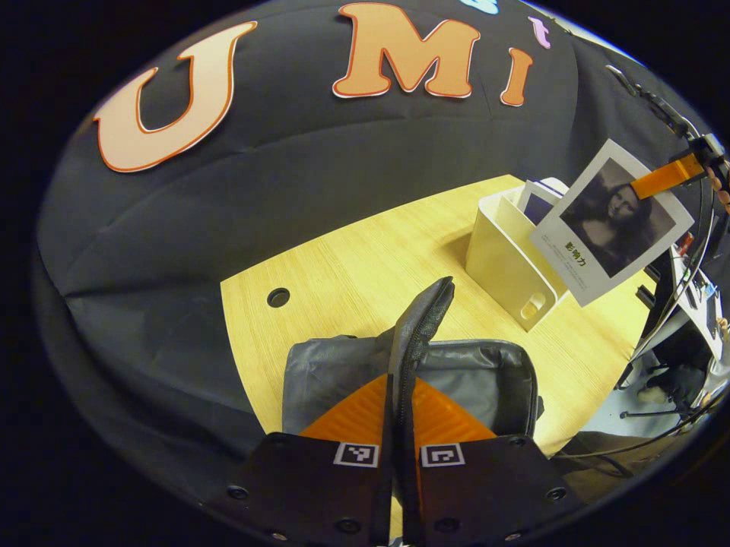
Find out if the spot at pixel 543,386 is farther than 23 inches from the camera no
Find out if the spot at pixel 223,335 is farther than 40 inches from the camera no
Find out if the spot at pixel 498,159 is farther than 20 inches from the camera yes
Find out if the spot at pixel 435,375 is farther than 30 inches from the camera no
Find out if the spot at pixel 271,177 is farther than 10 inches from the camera yes
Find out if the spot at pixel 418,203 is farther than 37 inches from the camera no
